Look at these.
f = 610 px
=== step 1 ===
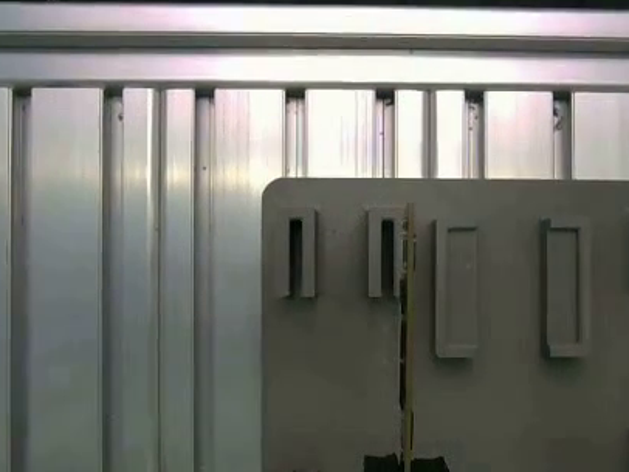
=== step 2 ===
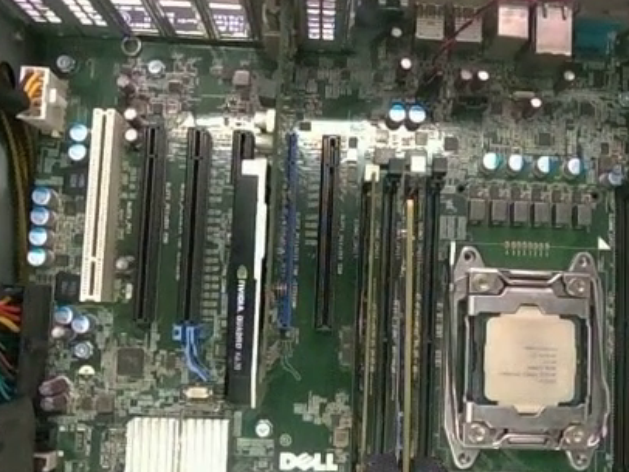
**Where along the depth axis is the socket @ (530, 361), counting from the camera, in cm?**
27.4 cm.

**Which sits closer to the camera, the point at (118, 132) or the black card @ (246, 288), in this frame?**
The black card @ (246, 288).

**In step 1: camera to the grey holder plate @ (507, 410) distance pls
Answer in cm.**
25.6 cm.

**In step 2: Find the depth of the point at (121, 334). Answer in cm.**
28.5 cm.

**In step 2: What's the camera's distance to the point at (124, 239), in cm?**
28.9 cm.

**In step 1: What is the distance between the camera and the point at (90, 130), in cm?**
27.7 cm.

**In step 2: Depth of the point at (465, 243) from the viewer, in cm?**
28.7 cm.

